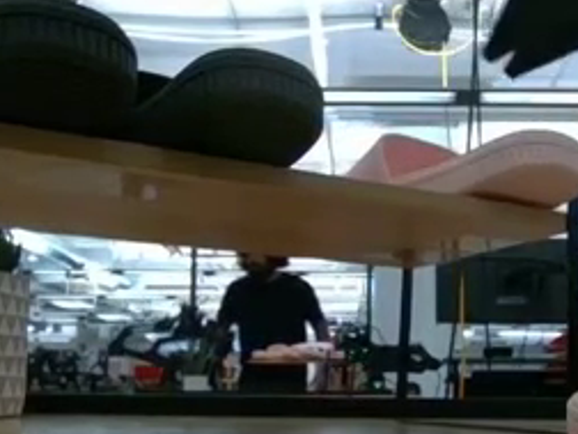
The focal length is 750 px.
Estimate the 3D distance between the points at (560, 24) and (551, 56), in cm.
2.2
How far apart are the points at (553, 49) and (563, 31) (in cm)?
1.4
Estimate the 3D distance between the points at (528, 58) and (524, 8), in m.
0.053
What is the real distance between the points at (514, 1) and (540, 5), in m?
0.021
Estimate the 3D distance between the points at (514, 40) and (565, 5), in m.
0.038
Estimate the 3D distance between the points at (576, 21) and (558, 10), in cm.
5.4
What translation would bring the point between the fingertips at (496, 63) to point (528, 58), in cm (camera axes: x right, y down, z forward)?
2.4, -0.5, 0.5
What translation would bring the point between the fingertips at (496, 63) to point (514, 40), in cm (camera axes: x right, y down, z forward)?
0.5, -0.5, -3.3
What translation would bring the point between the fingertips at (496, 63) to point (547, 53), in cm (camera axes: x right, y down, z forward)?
3.5, -0.6, -0.1
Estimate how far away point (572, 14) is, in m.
0.516
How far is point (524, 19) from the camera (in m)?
0.479
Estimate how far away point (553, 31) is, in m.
0.521
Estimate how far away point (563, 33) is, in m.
0.518
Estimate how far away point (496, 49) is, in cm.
49.8
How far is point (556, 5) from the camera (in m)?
0.462
